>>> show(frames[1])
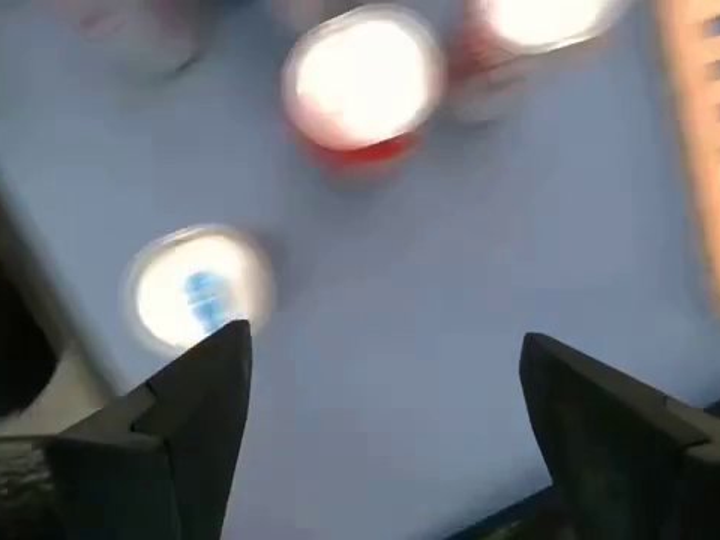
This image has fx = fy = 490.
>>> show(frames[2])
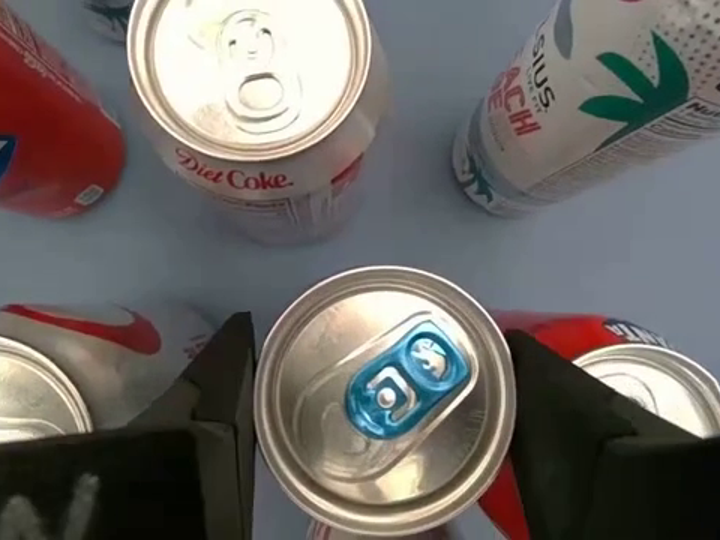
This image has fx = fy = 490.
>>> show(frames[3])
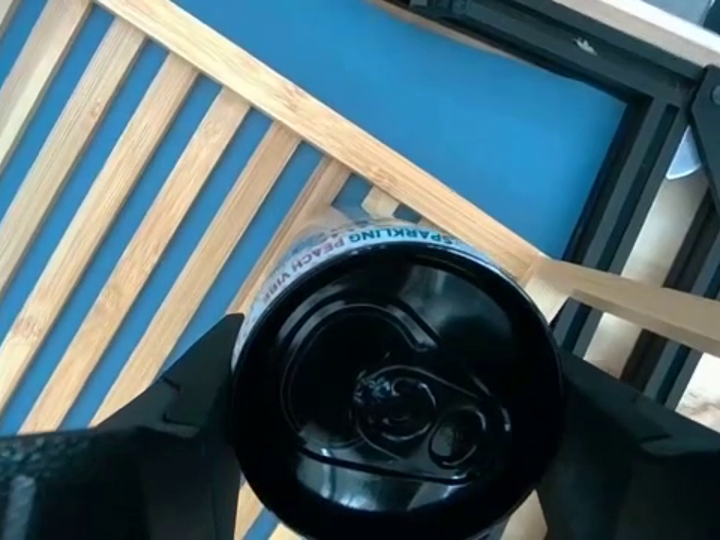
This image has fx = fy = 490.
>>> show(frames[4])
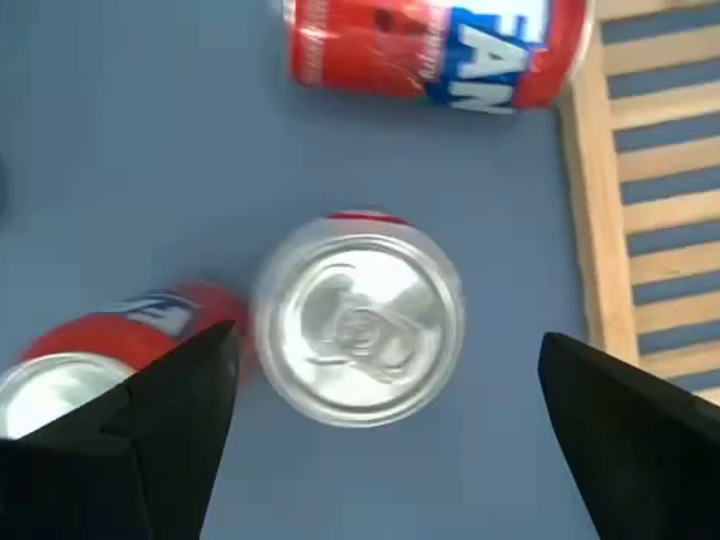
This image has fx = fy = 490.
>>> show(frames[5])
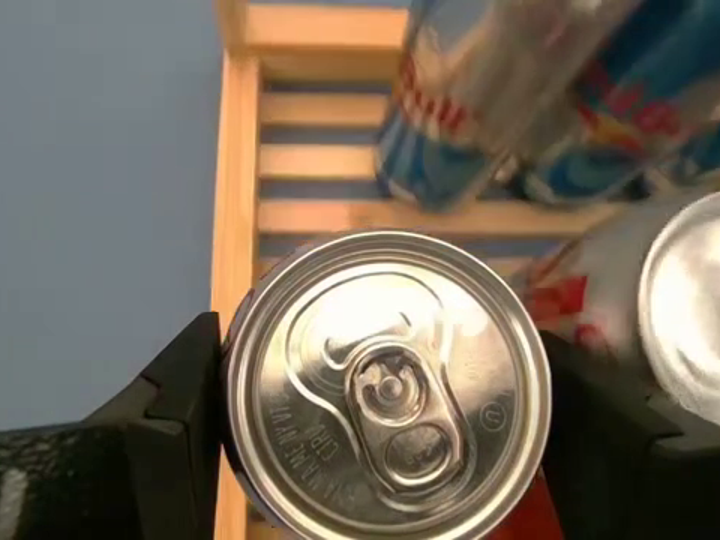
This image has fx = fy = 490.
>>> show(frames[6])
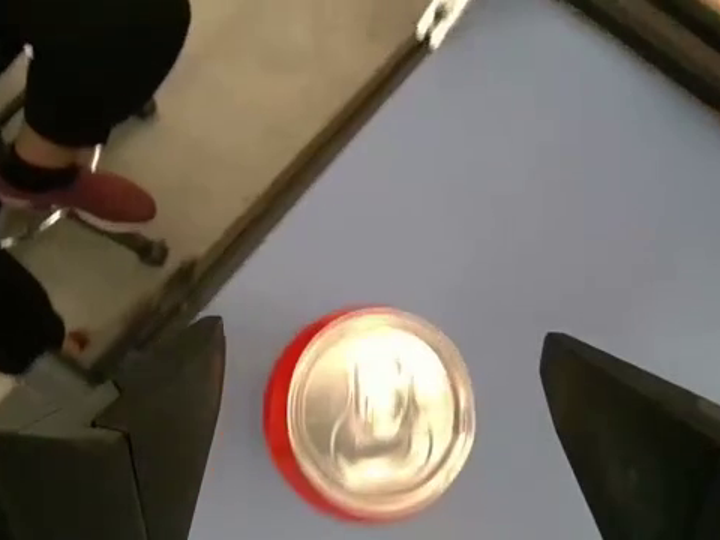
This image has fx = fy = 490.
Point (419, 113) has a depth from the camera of 35.9 cm.
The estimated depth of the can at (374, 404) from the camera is 13.2 cm.
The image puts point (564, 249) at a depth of 34.8 cm.
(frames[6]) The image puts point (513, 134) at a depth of 37.4 cm.
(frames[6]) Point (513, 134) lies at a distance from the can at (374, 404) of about 30.1 cm.
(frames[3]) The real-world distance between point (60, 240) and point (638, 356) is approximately 27.4 cm.
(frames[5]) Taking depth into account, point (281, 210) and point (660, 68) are 15.0 cm apart.
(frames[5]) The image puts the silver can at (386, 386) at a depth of 8.1 cm.
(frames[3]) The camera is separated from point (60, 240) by 21.8 cm.
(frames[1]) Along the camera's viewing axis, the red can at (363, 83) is 20.9 cm out.
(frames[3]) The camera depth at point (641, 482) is 6.5 cm.
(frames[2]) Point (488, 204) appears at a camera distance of 22.2 cm.
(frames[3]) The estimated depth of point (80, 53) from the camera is 20.8 cm.
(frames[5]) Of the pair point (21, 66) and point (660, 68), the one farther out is point (21, 66).
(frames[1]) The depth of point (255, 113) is 33.4 cm.
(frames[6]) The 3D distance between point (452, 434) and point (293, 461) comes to 4.4 cm.
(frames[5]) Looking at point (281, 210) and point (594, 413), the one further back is point (281, 210).
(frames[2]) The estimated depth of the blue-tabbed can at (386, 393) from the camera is 9.2 cm.
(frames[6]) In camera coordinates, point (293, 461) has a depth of 12.9 cm.
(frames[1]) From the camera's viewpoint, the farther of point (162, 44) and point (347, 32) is point (162, 44).
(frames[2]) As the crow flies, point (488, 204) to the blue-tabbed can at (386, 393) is 15.0 cm.
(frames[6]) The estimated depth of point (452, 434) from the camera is 13.5 cm.
